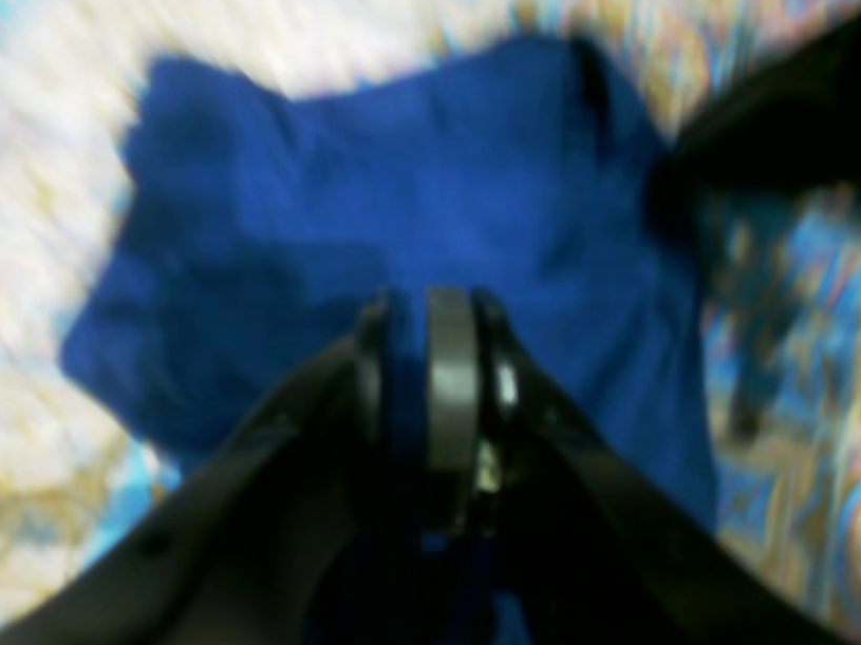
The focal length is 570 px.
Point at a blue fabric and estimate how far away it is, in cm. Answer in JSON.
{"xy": [451, 178], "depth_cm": 22.7}
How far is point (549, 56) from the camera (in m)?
0.24
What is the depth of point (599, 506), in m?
0.07
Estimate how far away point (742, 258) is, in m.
0.25
